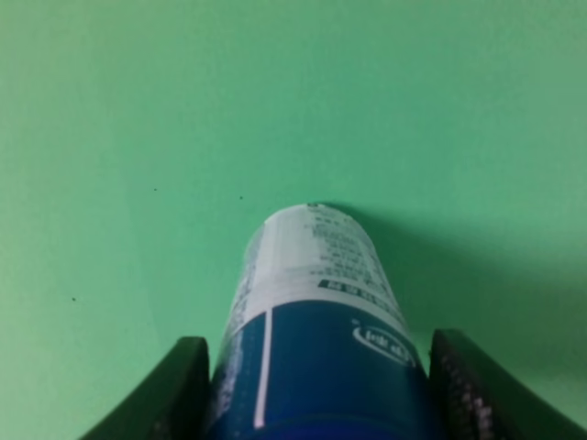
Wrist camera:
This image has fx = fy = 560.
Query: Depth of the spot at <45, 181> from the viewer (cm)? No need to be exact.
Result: 22 cm.
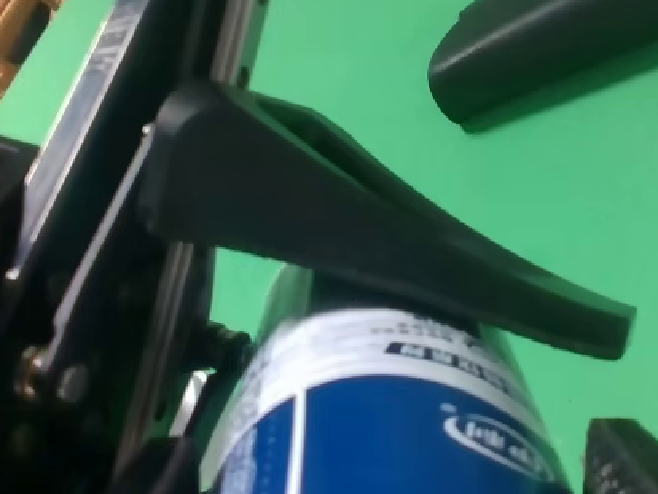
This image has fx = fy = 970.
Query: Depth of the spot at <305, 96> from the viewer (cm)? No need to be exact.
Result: 57 cm.
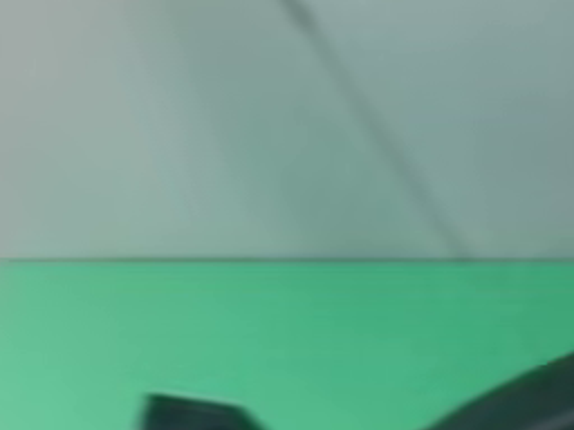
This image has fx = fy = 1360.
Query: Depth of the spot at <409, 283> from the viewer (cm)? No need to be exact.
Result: 68 cm.
